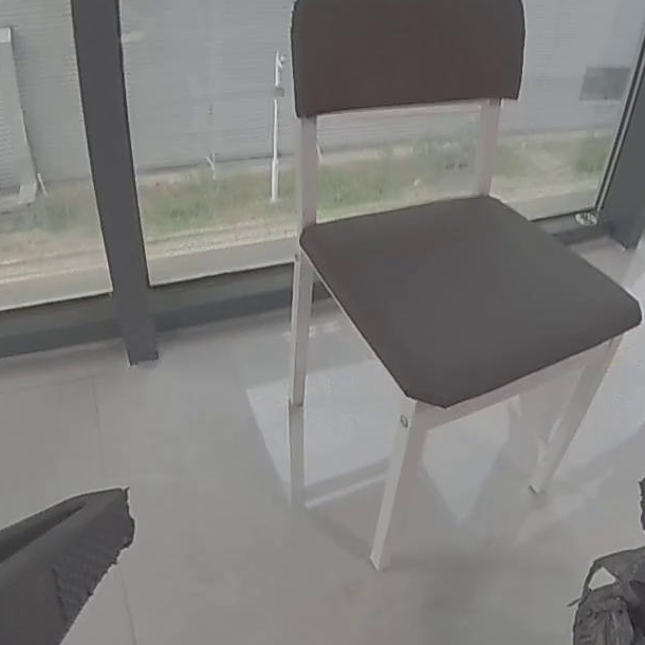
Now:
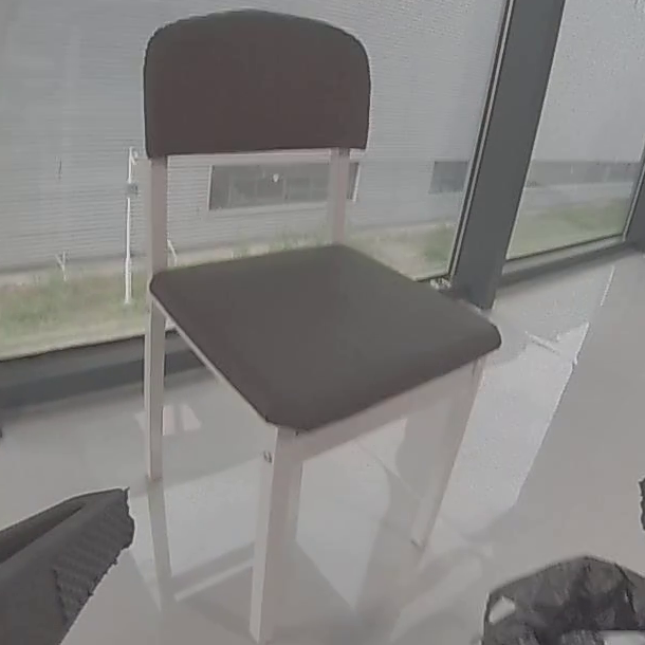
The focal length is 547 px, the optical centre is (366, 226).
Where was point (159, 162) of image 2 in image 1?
[307, 120]
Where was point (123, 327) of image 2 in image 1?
[271, 239]
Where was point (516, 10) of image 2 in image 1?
out of view
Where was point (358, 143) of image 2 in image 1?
[510, 91]
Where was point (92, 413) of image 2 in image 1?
[239, 334]
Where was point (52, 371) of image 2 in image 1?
[202, 293]
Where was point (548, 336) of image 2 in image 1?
out of view
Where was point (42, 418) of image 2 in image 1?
[193, 336]
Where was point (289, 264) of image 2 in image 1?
[434, 215]
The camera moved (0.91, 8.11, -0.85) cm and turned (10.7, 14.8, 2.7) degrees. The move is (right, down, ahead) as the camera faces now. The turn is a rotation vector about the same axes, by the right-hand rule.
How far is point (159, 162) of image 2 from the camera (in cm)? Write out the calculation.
In image 1: (307, 120)
Lens distortion: too large to triangulate
Depth ≈ 72.7 cm
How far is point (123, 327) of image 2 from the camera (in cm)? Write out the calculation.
In image 1: (271, 239)
Lens distortion: too large to triangulate
Depth ≈ 117.6 cm
